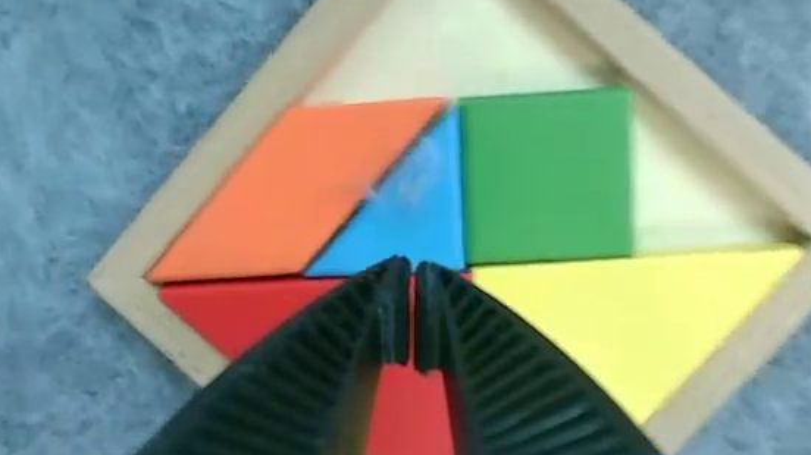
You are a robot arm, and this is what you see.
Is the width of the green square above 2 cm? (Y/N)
Y.

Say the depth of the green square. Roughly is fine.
About 14 cm.

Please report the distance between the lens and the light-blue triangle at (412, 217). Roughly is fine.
About 14 cm.

